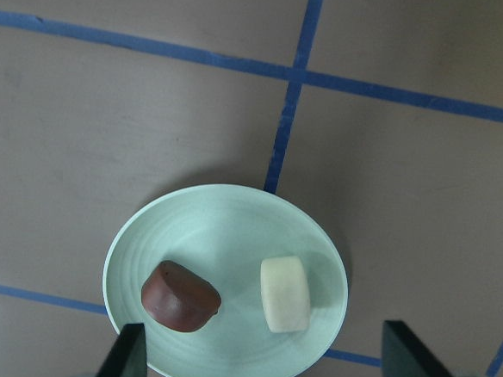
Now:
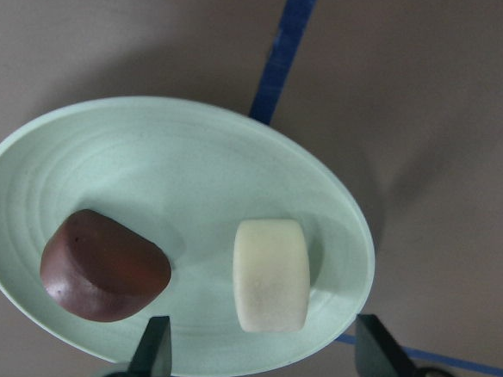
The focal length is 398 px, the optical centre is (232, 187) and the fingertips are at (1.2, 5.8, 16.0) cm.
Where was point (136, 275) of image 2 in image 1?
[202, 295]
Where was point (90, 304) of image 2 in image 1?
[175, 313]
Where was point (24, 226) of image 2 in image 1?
[128, 276]
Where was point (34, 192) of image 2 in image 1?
[137, 251]
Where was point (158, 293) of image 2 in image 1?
[214, 312]
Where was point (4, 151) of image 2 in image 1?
[132, 222]
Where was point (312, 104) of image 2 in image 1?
[295, 185]
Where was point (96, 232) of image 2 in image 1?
[176, 271]
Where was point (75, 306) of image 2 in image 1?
[165, 318]
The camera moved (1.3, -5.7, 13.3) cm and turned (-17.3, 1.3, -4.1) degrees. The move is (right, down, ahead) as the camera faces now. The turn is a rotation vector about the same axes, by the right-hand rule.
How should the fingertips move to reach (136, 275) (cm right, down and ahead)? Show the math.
In image 1: (202, 295)
Lens distortion: small
Corrected for the turn = (202, 295) rotated by (17.3, -1.3, 4.1) degrees = (191, 170)
Shift in y = 170 − 275 = -105 px
Pixels from centre = 170 − 187 = -17 px
Depth = (focal length × move down − pixels from centre × move ahead) / shift = (398 × (-5.7) − (-17) × 13.3) / (-105) = (-2268.6 − (-226.1)) / (-105) = -2042.5 / (-105) = 19.5 cm
Right of the camera = (x − centre x) × depth / focal length = (136 − 232) × 19.5 / 398 = -4.7 cm
Down from the camera = (y − centre y) × depth / focal length = (275 − 187) × 19.5 / 398 = 4.3 cm
Offset = (right, down, depth) − fingertips = (-4.7, 4.3, 19.5) − (1.2, 5.8, 16.0) = (-5.9, -1.5, 3.5) cm
Between the fingers? no
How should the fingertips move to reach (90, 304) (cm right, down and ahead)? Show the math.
In image 1: (175, 313)
Lens distortion: small
Corrected for the turn = (175, 313) rotated by (17.3, -1.3, 4.1) degrees = (164, 185)
Shift in y = 185 − 304 = -119 px
Pixels from centre = 185 − 187 = -2 px
Depth = (focal length × move down − pixels from centre × move ahead) / shift = (398 × (-5.7) − (-2) × 13.3) / (-119) = (-2268.6 − (-26.6)) / (-119) = -2242 / (-119) = 18.8 cm
Right of the camera = (x − centre x) × depth / focal length = (90 − 232) × 18.8 / 398 = -6.7 cm
Down from the camera = (y − centre y) × depth / focal length = (304 − 187) × 18.8 / 398 = 5.5 cm
Offset = (right, down, depth) − fingertips = (-6.7, 5.5, 18.8) − (1.2, 5.8, 16.0) = (-7.9, -0.3, 2.8) cm
Between the fingers? no
